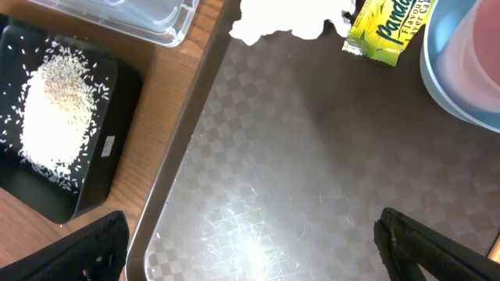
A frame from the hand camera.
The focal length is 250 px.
sideways move to the yellow-green snack wrapper	right by 11.0 cm
TCP move to the white tissue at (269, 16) (L/R, U/D, F/B)	right by 1.8 cm, then up by 7.7 cm, then forward by 16.4 cm
the black tray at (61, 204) depth (from camera)	29.1 cm
hand lateral shift for the black tray	left by 21.7 cm
